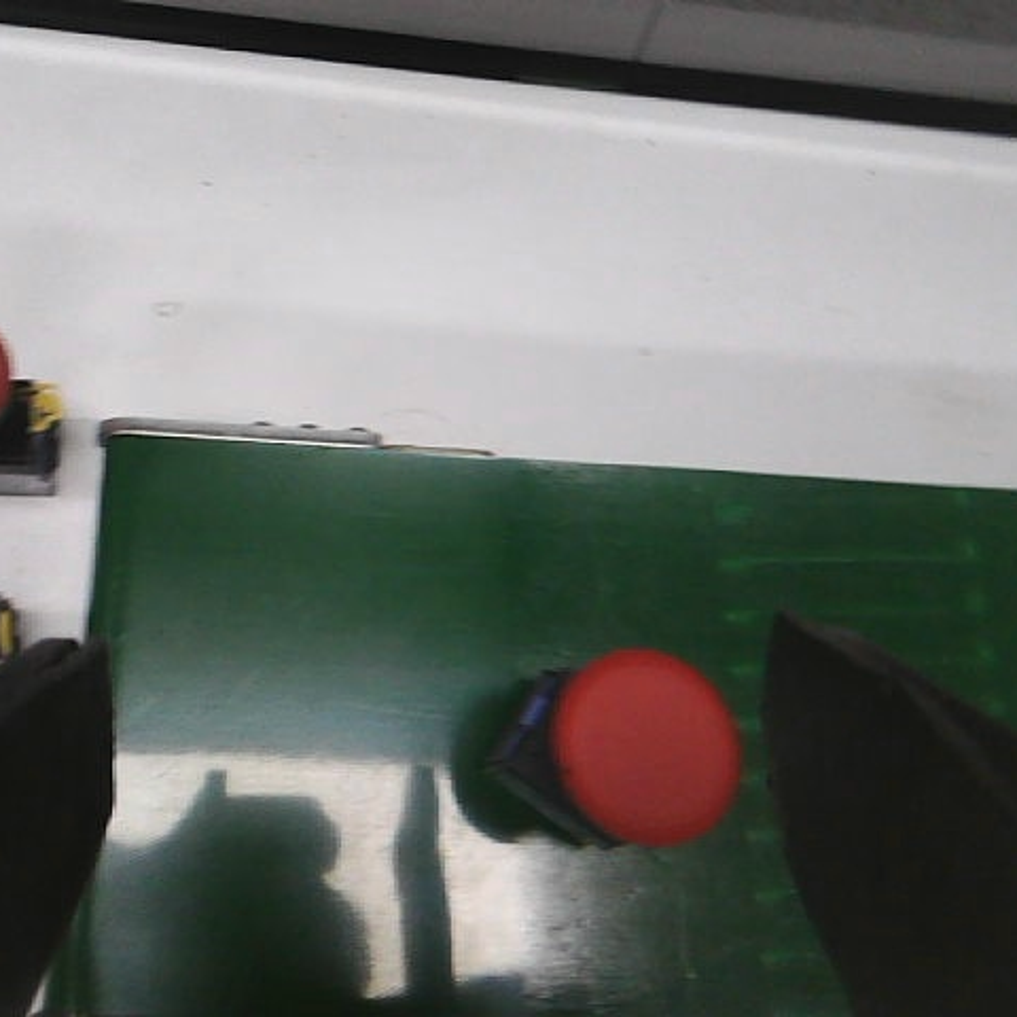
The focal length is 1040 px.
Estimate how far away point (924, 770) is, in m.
0.09
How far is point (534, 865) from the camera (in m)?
0.27
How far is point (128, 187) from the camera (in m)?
0.39
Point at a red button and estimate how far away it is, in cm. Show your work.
Location: (643, 729)
Opposite edges: (561, 775), (732, 718)
Size in pixels = √((732 − 561)² + (775 − 718)²) = 180 px
Real size ≈ 3.6 cm
Distance from the camera = focal length × real size / size in pixels = 1040 × 3.6 / 180 = 20.8 cm
